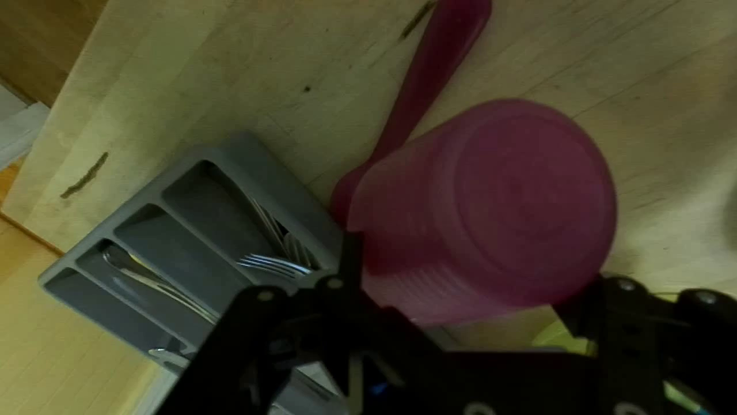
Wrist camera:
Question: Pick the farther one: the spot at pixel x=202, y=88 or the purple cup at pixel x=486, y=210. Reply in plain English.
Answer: In terms of distance to the camera, between the spot at pixel x=202, y=88 and the purple cup at pixel x=486, y=210 the larger belongs to the spot at pixel x=202, y=88.

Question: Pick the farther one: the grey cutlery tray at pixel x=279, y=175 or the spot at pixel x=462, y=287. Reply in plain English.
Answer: In terms of distance to the camera, between the grey cutlery tray at pixel x=279, y=175 and the spot at pixel x=462, y=287 the larger belongs to the grey cutlery tray at pixel x=279, y=175.

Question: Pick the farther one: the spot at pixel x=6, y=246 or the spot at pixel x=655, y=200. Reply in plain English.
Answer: In terms of distance to the camera, between the spot at pixel x=6, y=246 and the spot at pixel x=655, y=200 the larger belongs to the spot at pixel x=6, y=246.

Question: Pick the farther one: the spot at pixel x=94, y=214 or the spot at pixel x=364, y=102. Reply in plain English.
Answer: In terms of distance to the camera, between the spot at pixel x=94, y=214 and the spot at pixel x=364, y=102 the larger belongs to the spot at pixel x=94, y=214.

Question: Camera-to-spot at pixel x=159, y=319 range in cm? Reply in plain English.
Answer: In camera coordinates, the spot at pixel x=159, y=319 has a depth of 33.4cm.

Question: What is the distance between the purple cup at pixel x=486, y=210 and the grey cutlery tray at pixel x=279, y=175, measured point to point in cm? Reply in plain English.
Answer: The actual distance between the purple cup at pixel x=486, y=210 and the grey cutlery tray at pixel x=279, y=175 is close to 15.2cm.

